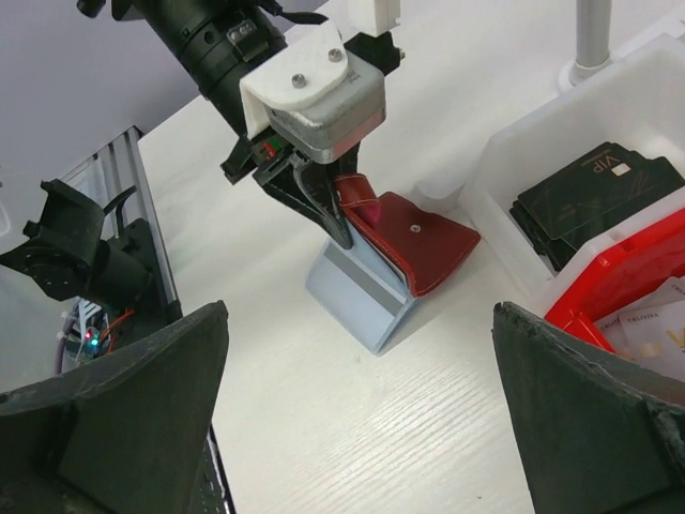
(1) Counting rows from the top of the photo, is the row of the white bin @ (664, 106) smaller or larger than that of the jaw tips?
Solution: Smaller.
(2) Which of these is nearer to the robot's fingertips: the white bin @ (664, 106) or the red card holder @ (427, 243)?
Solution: The red card holder.
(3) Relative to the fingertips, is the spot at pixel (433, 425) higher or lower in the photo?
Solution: Lower.
